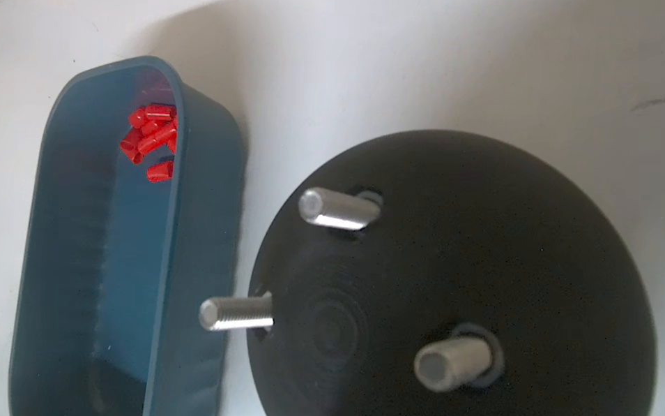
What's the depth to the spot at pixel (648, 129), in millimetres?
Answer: ~197 mm
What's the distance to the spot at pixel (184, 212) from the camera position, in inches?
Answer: ~9.5 in
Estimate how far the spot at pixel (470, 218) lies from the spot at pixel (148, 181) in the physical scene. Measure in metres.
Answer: ~0.277 m
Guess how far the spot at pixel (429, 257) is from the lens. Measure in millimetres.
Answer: ~119 mm
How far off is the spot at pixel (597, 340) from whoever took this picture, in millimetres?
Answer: ~117 mm
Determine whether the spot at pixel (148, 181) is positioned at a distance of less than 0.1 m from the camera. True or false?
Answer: false
